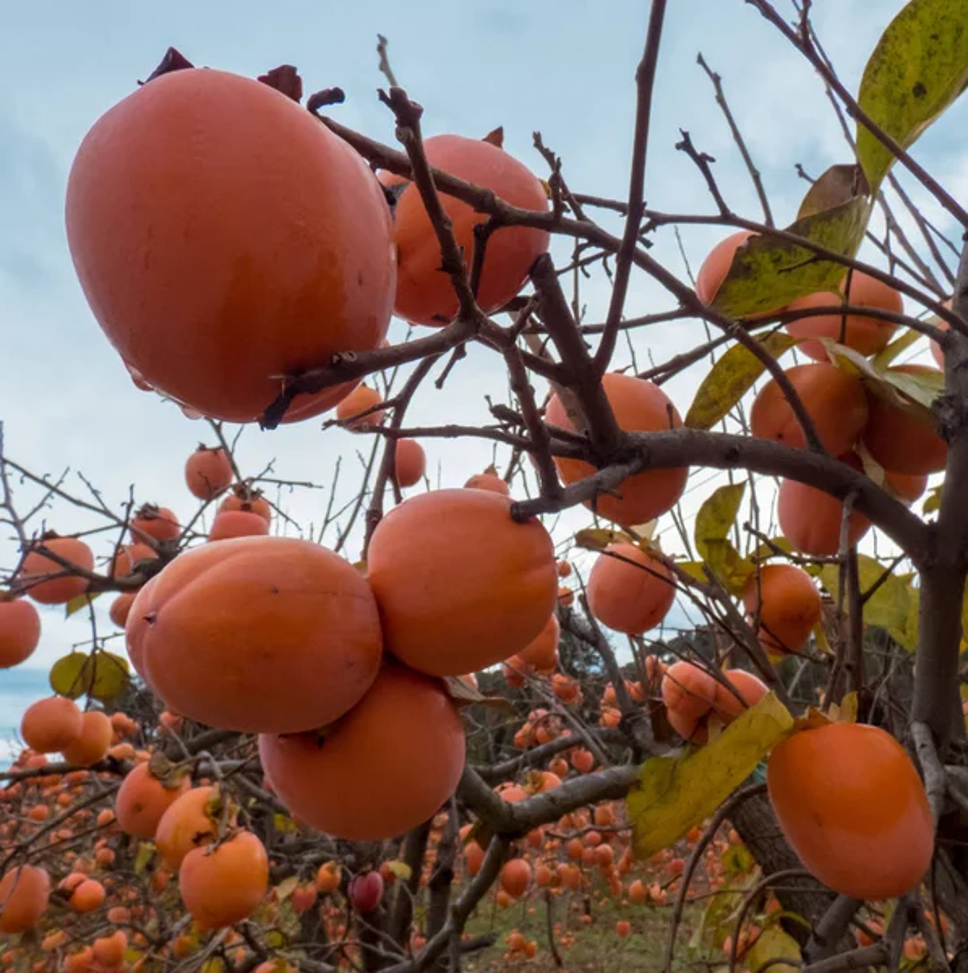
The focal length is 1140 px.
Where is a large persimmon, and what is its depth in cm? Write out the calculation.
Position in the image: (229, 242)
Edges: (125, 99), (339, 398)
Size in pixels = √((339 − 125)² + (398 − 99)²) = 368 px
True size ≈ 9.2 cm
Distance from the camera = focal length × true size / size in pixels = 1140 × 9.2 / 368 = 28.5 cm
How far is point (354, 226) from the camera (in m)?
0.29
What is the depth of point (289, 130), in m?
0.29
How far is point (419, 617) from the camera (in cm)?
37.2
